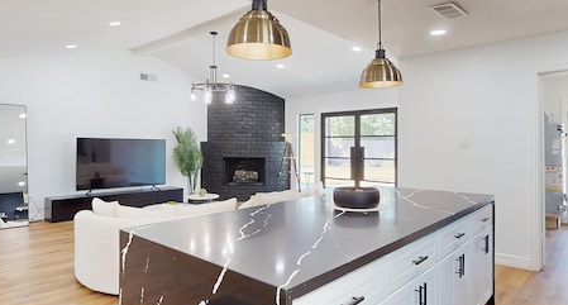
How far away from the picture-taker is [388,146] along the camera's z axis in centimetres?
775

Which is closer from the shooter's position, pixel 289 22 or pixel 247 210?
pixel 247 210

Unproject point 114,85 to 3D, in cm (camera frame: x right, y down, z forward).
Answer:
(-338, -133, 739)

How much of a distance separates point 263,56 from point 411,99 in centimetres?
315

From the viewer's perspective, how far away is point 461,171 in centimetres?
443

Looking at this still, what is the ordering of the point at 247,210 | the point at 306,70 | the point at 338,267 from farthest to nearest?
1. the point at 306,70
2. the point at 247,210
3. the point at 338,267

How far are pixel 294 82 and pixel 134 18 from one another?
4.05m

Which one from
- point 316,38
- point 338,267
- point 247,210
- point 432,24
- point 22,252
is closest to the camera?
point 338,267

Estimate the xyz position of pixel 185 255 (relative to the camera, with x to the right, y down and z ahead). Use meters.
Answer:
(-0.37, 0.38, 1.36)

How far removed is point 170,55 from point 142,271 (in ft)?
22.7

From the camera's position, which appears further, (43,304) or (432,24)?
(432,24)

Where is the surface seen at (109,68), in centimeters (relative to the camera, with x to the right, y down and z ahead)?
(-344, -164, 732)

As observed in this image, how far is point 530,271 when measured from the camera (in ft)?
12.7

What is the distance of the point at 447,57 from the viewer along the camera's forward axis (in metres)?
4.49

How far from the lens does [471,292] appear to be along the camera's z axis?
2.48m

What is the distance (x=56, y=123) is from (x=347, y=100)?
5684 mm

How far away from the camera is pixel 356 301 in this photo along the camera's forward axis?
130 centimetres

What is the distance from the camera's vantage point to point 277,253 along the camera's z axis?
136 centimetres

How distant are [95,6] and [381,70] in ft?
9.85

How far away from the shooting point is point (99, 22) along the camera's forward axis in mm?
4437

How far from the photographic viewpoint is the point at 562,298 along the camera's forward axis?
3.18 meters

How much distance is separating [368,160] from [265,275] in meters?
7.18

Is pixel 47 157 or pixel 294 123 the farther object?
pixel 294 123
